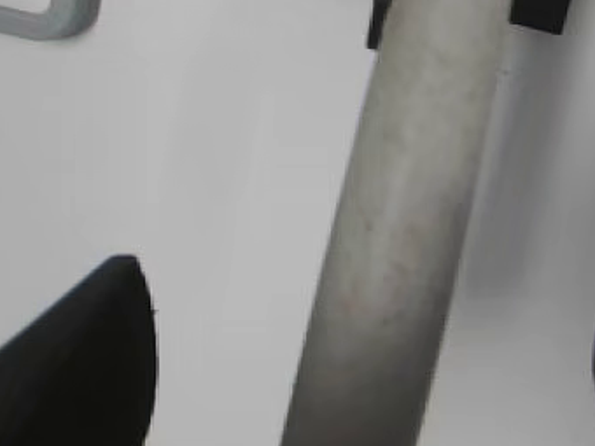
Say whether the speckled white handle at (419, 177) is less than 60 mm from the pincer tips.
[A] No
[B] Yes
B
